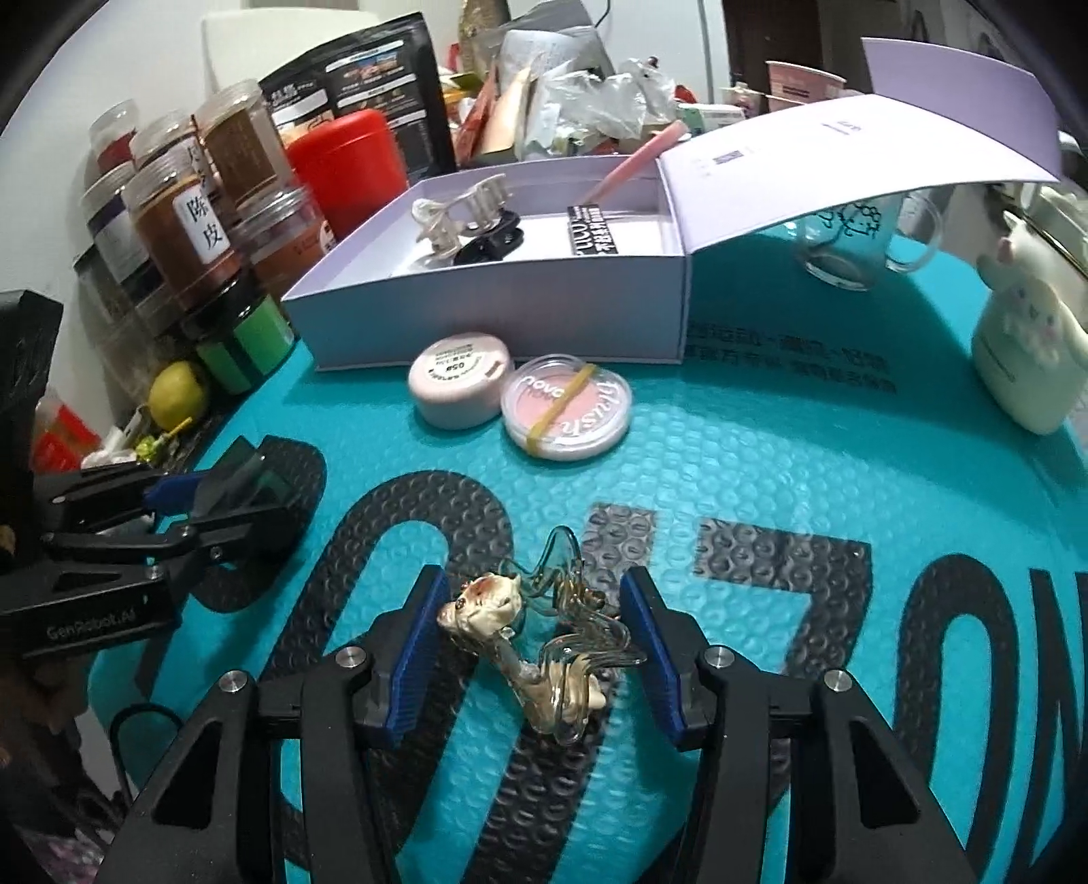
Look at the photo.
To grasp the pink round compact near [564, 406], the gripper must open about 2.1 inches.
